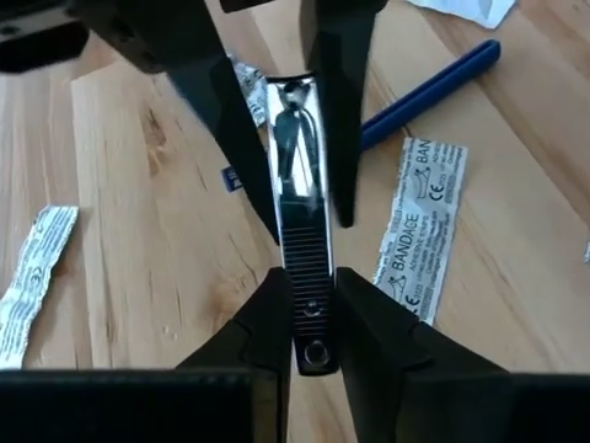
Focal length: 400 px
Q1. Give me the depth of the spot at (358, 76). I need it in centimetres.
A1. 10.7 cm or so.

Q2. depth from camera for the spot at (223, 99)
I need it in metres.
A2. Estimated at 0.105 m.

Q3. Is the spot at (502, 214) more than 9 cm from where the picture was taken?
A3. Yep.

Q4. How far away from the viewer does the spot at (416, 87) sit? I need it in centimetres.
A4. Roughly 21.1 cm.

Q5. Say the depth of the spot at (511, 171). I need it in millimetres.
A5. Roughly 182 mm from the viewpoint.

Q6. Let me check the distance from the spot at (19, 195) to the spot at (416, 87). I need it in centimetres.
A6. Estimated: 23.6 cm.

